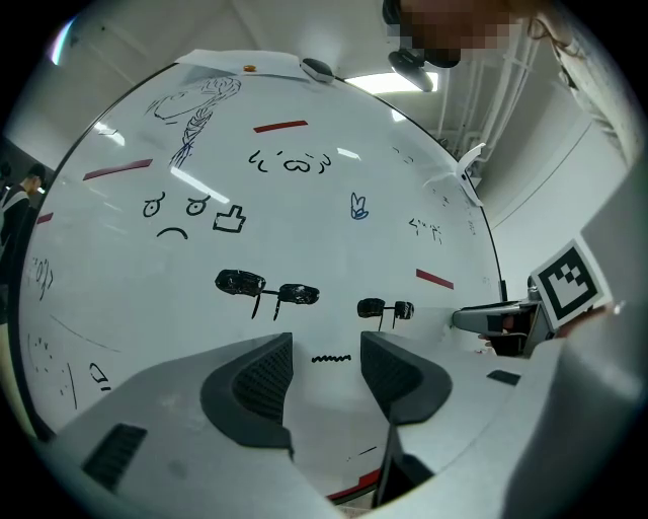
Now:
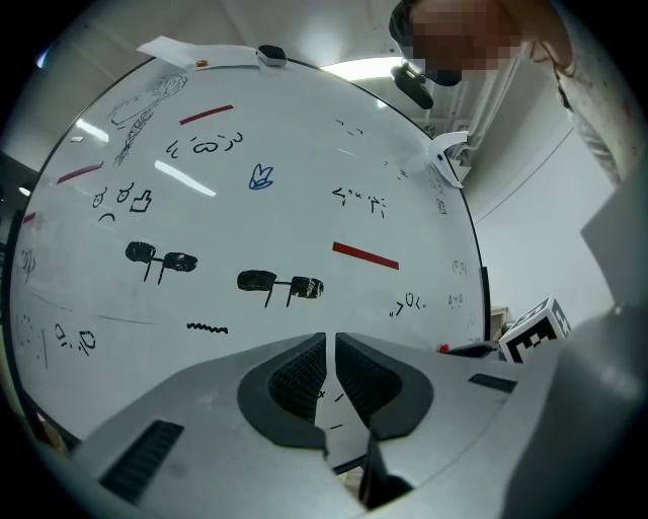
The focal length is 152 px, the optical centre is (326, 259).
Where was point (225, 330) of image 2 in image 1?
[348, 358]
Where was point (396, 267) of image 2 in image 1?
[452, 287]
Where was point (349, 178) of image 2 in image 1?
[416, 208]
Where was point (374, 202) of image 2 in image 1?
[434, 230]
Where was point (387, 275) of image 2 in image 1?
[447, 294]
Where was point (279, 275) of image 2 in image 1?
[386, 301]
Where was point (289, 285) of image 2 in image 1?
[393, 309]
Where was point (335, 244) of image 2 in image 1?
[417, 271]
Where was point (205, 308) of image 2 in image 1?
[329, 340]
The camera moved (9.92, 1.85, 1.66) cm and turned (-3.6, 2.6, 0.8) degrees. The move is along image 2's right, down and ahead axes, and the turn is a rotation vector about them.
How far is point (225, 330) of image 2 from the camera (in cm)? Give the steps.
In image 1: (348, 358)
Lens distortion: too large to triangulate
Depth ≈ 10.8 cm
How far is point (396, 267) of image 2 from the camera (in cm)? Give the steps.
In image 1: (452, 287)
Lens distortion: too large to triangulate
Depth ≈ 20.2 cm
